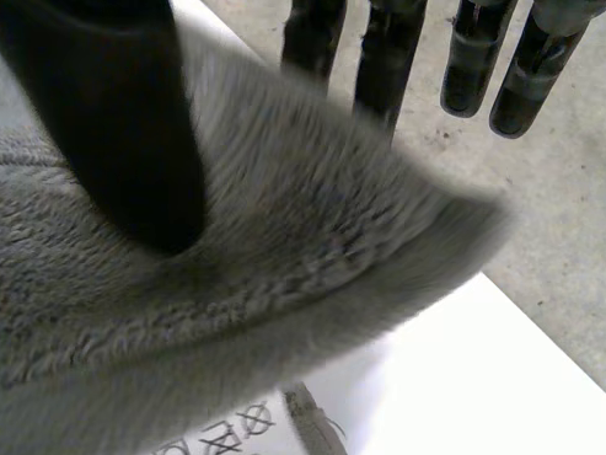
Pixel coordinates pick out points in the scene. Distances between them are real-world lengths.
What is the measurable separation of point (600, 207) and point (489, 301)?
133 millimetres

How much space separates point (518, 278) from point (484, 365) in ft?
0.45

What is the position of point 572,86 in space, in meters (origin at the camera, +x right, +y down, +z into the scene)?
(0.252, -0.132, 0.443)

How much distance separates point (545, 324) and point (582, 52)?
0.850 feet

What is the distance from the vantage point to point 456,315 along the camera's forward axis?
1.343ft

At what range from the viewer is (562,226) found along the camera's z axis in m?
0.45

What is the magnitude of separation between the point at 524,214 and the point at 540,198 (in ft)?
0.07

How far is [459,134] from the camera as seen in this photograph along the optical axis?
19.70 inches

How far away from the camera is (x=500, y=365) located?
0.39 meters

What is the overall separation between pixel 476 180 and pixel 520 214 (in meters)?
0.06

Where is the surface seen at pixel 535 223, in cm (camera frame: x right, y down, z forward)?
(22.8, -0.4, 46.6)

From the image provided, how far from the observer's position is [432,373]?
0.35 m

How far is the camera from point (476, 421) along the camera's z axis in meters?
0.33

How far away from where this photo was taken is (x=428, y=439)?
0.31m

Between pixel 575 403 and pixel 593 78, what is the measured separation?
11.48 inches

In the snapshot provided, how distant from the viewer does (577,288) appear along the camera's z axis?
1.473ft

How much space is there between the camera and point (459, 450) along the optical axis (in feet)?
1.04

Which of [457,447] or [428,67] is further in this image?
[428,67]

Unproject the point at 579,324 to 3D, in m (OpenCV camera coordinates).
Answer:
(0.265, 0.092, 0.449)
